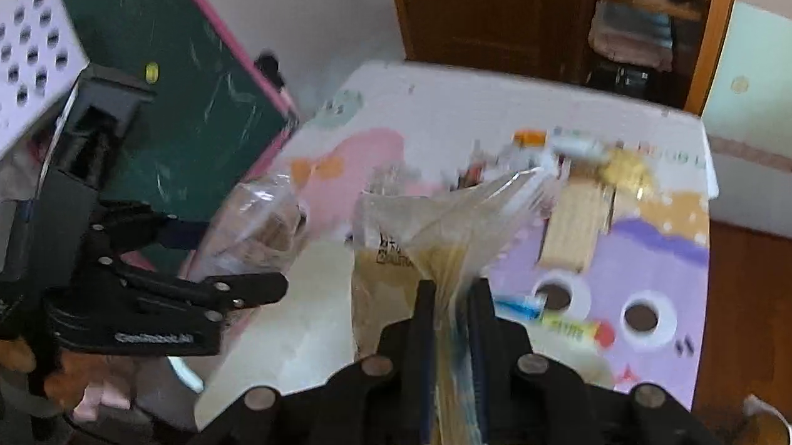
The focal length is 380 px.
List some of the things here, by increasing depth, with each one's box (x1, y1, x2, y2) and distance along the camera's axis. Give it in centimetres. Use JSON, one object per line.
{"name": "blue tube", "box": [493, 295, 545, 321], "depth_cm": 35.7}
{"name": "wooden block", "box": [538, 180, 607, 272], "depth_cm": 41.8}
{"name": "wooden block", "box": [600, 186, 616, 235], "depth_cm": 44.9}
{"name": "wooden block", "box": [566, 158, 599, 183], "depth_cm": 45.1}

